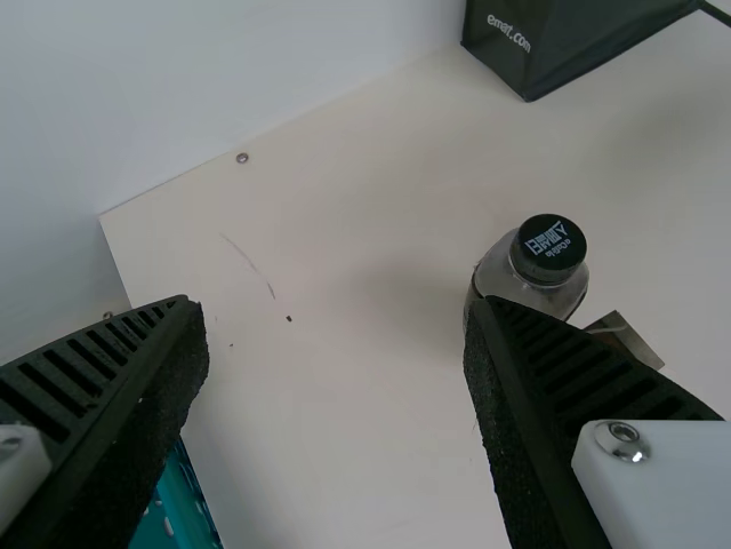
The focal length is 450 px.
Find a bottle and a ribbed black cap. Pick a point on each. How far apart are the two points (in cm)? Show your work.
Bottle: at (533, 268), depth ≈ 24.7 cm
Ribbed black cap: at (549, 245), depth ≈ 24.9 cm
Offset across the image ≈ 1.6 cm
Depth offset = 24.9 - 24.7 = 0.2 cm
Total distance = √(offset across the image² + depth offset²) = √(1.6² + 0.2²) = 1.6 cm
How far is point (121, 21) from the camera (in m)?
0.359
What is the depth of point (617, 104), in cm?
50.6
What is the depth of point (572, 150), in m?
0.483
